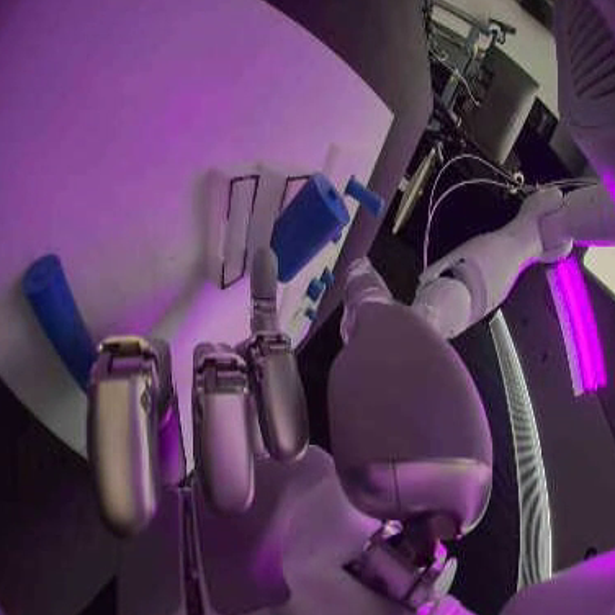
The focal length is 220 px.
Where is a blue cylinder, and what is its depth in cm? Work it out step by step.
Position in the image: (316, 215)
Endpoints: (284, 211), (321, 248)
Size in pixels = sqrt((321 - 284)^2 + (248 - 211)^2) = 52 px
Real size: about 2.9 cm
Depth = focal length * real size / size in pixels = 220 * 2.9 / 52 = 12.3 cm
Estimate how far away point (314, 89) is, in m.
0.107
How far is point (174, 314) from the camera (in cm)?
11.3
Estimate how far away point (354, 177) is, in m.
0.215
